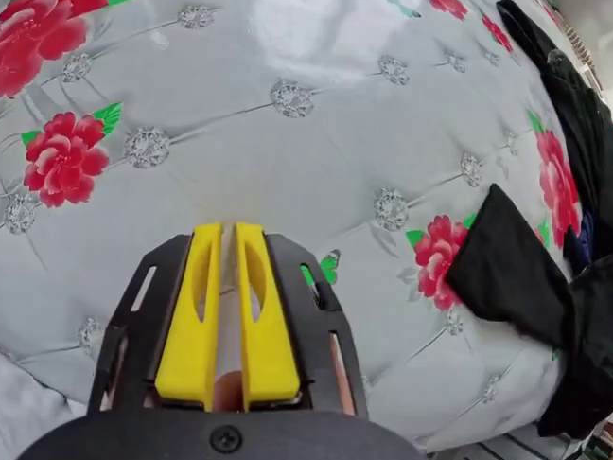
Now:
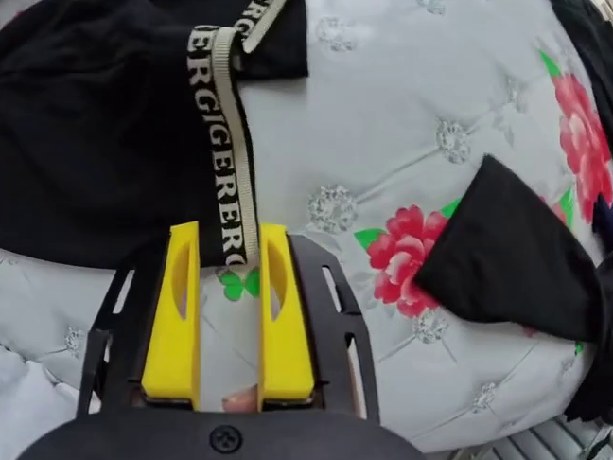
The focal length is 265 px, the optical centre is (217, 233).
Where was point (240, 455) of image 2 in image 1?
on the gripper
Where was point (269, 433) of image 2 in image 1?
on the gripper
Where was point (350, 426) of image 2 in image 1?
on the gripper
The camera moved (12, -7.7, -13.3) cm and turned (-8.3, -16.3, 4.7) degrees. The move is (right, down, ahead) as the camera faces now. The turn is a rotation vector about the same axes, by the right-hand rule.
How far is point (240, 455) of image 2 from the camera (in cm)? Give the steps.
Match in image 1: it moves with the camera, so can't triangulate
Estimated depth ≈ 4.1 cm
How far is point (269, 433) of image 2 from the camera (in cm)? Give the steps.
Match in image 1: it moves with the camera, so can't triangulate
Estimated depth ≈ 4.5 cm
